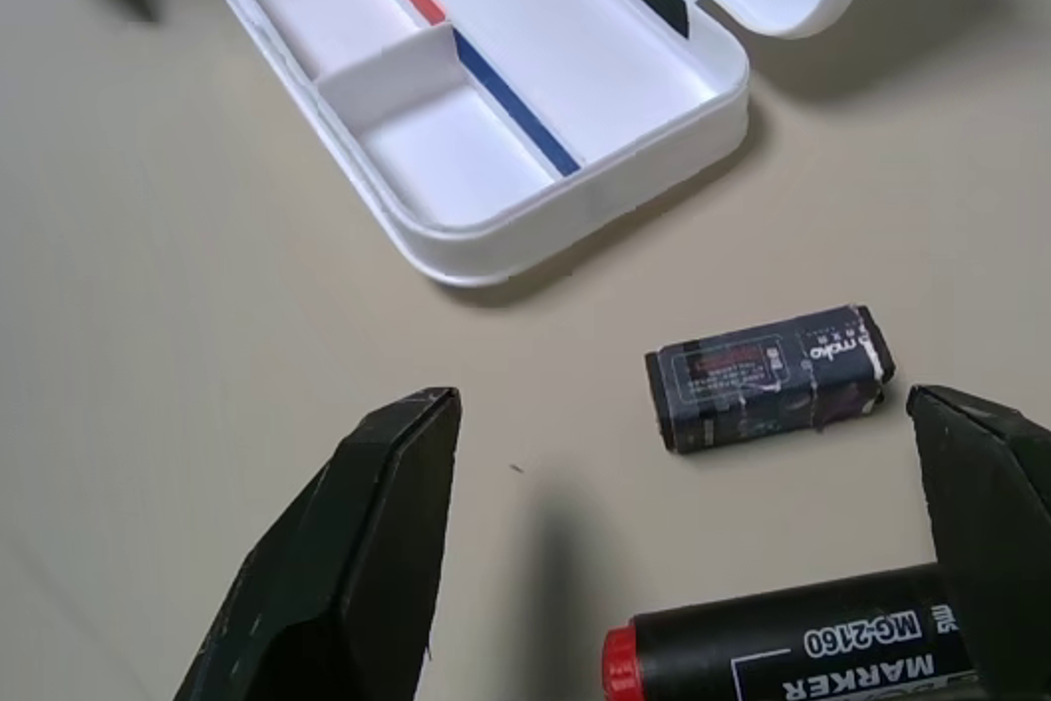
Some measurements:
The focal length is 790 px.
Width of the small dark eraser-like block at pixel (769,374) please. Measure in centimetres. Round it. 2
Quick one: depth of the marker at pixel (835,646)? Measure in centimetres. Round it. 11
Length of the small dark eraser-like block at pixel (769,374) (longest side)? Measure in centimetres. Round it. 4
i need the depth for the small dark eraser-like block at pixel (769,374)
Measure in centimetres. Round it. 14
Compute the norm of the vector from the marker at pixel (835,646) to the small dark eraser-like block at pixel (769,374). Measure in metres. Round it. 0.05
